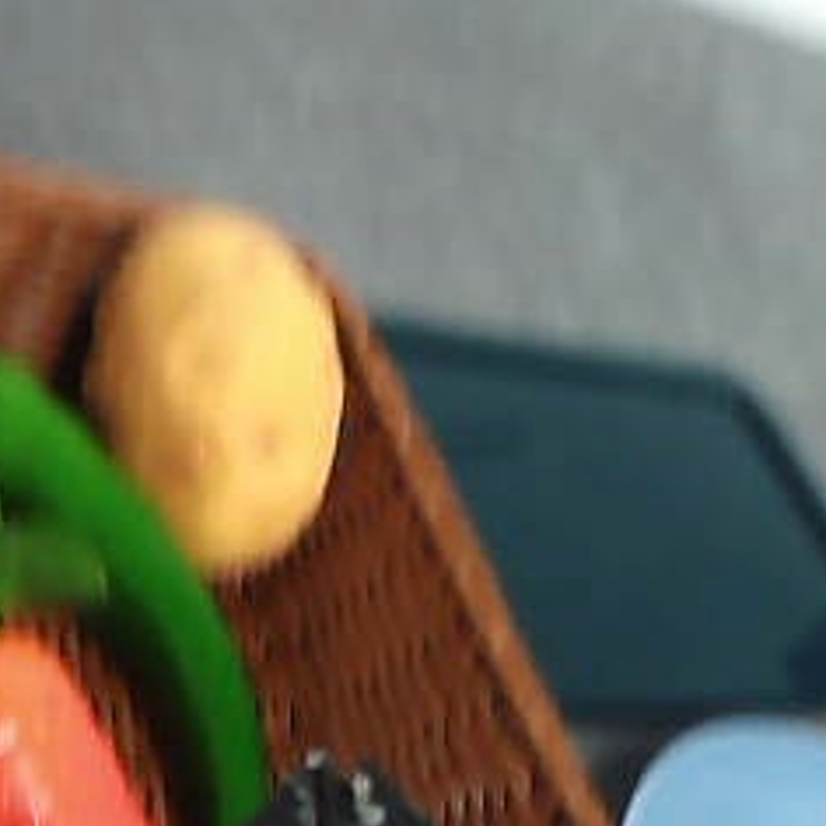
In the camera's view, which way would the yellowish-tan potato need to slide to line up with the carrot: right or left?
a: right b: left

b: left

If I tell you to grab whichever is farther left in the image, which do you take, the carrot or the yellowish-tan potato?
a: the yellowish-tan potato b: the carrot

b: the carrot

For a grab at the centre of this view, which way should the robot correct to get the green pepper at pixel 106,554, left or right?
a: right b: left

b: left

